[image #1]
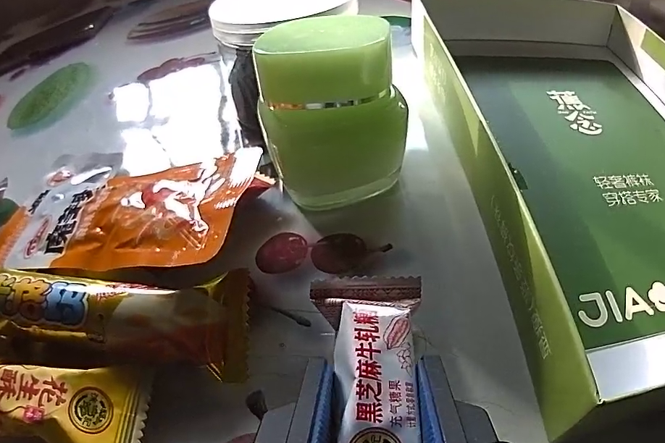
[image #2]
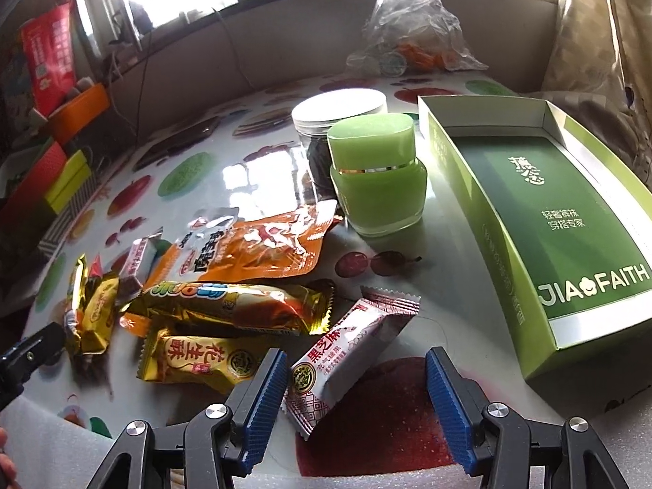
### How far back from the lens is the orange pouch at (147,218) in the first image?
141 mm

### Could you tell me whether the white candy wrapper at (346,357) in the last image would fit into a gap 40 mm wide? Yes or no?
yes

